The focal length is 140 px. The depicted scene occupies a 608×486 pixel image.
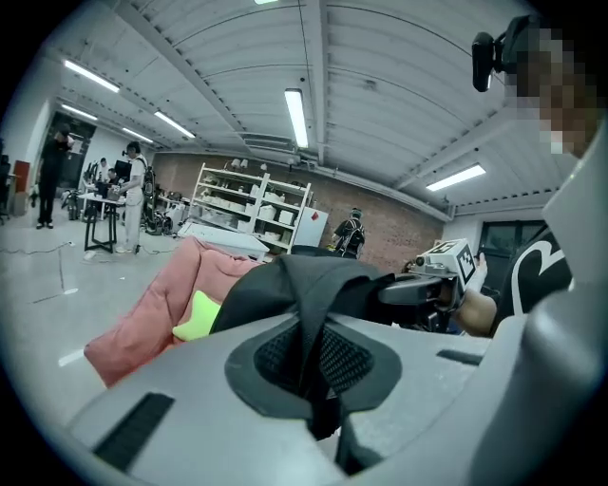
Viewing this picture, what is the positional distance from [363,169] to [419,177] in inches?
54.99

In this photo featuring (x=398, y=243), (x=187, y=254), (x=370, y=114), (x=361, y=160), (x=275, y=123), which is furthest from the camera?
(x=398, y=243)

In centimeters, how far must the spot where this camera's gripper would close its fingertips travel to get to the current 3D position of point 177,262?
78.0

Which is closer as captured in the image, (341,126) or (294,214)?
(341,126)

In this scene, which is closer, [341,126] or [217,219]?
[341,126]

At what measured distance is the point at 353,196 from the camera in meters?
3.501

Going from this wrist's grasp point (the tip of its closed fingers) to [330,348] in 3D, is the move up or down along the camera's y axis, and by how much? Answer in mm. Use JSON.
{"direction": "down", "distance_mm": 34}

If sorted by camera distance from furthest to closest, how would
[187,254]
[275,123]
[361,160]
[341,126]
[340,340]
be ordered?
[361,160] → [275,123] → [341,126] → [187,254] → [340,340]

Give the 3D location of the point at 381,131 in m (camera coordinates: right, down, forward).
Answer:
(1.233, -1.783, 1.818)

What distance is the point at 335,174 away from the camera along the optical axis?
10.506 ft

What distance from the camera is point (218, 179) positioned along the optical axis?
3.433 m

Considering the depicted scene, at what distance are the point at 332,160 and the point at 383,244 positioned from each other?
253.4 cm

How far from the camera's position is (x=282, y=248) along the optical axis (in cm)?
339.4

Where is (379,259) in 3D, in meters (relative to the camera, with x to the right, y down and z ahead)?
(1.972, 0.483, 3.539)

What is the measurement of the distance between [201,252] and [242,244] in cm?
59.4

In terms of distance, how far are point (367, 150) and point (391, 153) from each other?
1.609ft

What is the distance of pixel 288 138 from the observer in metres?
2.566

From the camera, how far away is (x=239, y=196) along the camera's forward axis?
3.432 metres

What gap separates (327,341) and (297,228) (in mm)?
2984

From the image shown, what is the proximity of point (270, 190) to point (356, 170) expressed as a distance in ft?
7.561

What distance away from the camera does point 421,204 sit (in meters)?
2.934

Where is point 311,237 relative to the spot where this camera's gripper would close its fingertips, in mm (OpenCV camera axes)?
(121, -133, 2941)

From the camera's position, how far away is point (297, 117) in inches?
64.38

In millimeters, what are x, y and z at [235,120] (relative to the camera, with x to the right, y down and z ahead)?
(-1526, -2658, 2387)

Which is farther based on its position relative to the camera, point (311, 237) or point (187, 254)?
point (311, 237)

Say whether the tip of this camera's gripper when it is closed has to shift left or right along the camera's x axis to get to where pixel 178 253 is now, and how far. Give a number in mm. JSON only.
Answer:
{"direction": "left", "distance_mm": 649}

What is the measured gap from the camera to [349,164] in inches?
127.87
